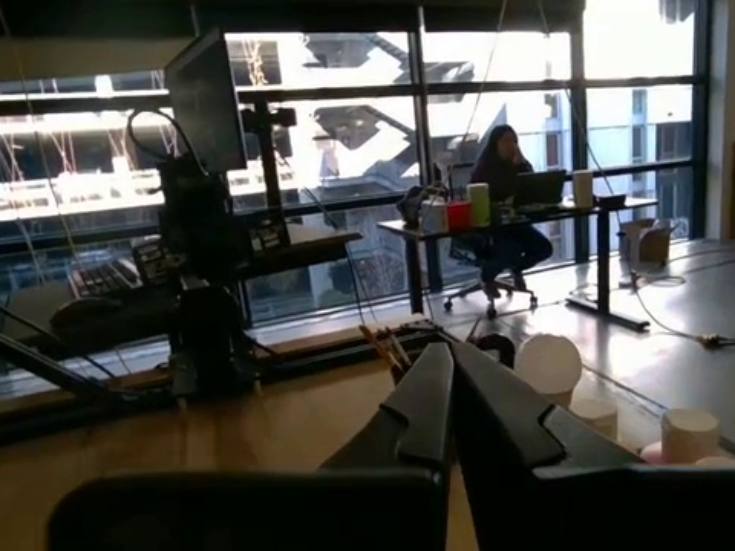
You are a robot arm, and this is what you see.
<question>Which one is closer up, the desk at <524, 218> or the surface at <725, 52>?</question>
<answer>the desk at <524, 218></answer>
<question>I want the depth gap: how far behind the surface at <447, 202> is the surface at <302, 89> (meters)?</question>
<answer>1.01 m</answer>
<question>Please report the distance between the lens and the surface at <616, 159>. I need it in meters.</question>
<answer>4.48 m</answer>
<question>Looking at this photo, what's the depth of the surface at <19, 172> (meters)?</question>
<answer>3.24 m</answer>
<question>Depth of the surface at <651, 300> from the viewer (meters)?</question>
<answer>3.42 m</answer>
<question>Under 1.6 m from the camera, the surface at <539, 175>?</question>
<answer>no</answer>
